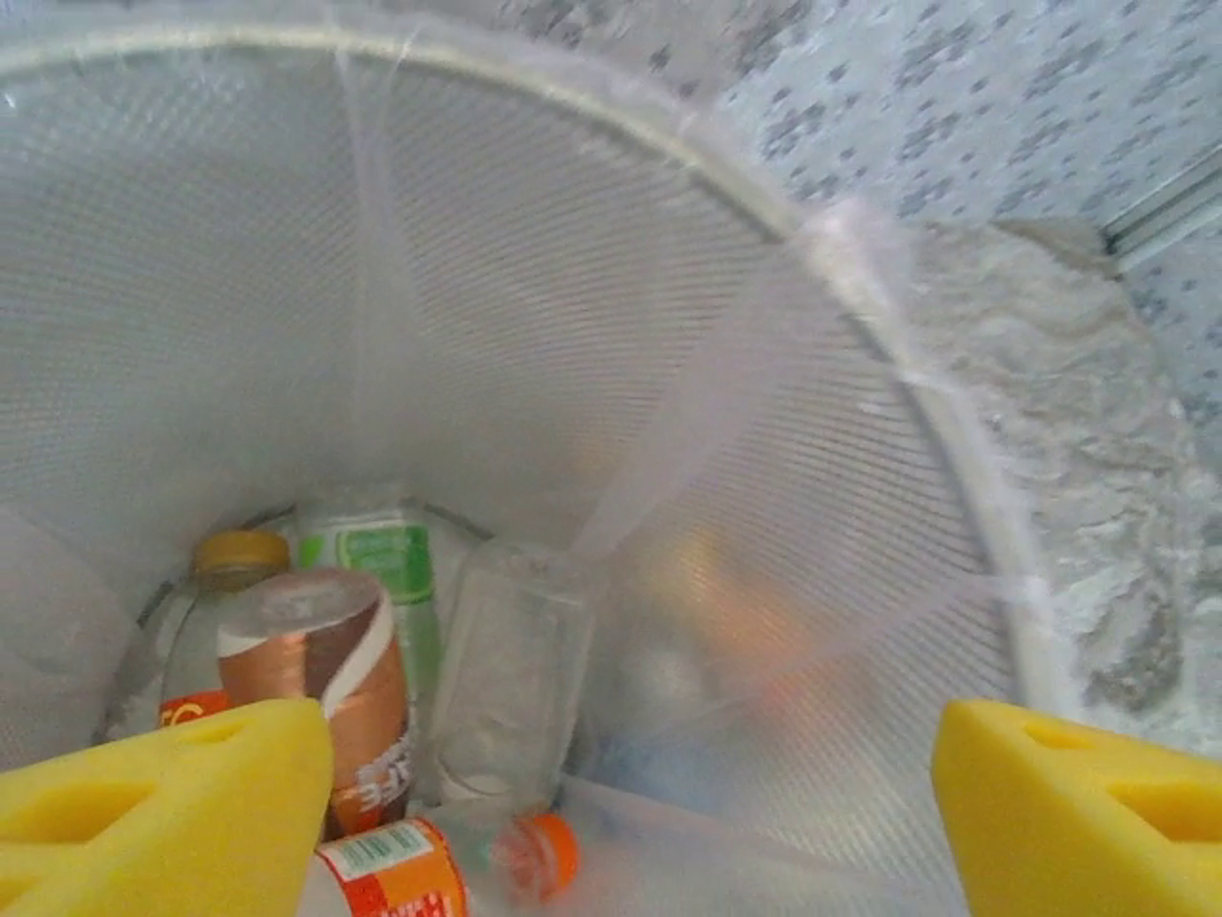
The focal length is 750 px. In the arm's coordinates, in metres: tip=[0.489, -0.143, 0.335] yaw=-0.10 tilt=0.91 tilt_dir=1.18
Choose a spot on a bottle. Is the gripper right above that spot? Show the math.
Bottle: at (231, 562)
Spot straight below the gripper: (418, 770)
Offset right in the picture ≈ -0.090 m
Offset up in the picture ≈ 0.084 m
Picture right, in the arm's axes = (cos(yaw), sin(yaw)) = (cos(-0.10), sin(-0.10)) = (0.995, -0.100)
Picture up, in the arm's axes = (-sin(yaw), cos(yaw)) = (0.100, 0.995)
Move = offset right · picture right + offset up · picture up = -0.090 · (0.995, -0.100) + 0.084 · (0.100, 0.995) = (-0.081, 0.093) m
Goal = tip + move = (0.489, -0.143) + (-0.081, 0.093) = (0.408, -0.050) m
Distance to move = √((-0.081)² + 0.093²) = 0.123 m
Lined up (within 0.02 m)? 0.123 ≥ 0.02, so no
